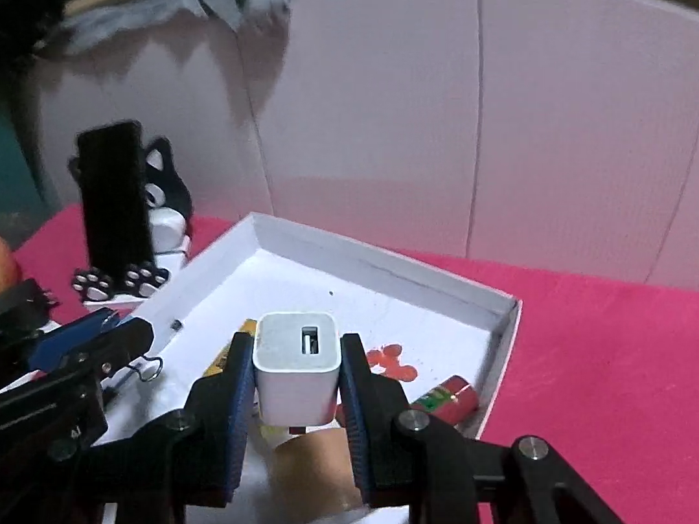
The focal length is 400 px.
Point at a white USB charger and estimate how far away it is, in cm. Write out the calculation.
Position in the image: (297, 366)
Edges: (255, 369), (339, 369)
Size in the image = 339 - 255 = 84 px
True size ≈ 2.3 cm
Depth = focal length × true size / size in the image = 400 × 2.3 / 84 = 11.0 cm
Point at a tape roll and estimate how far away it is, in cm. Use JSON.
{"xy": [318, 467], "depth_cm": 17.7}
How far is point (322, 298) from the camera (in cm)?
33.3
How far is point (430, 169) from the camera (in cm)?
31.2
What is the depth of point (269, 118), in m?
0.345
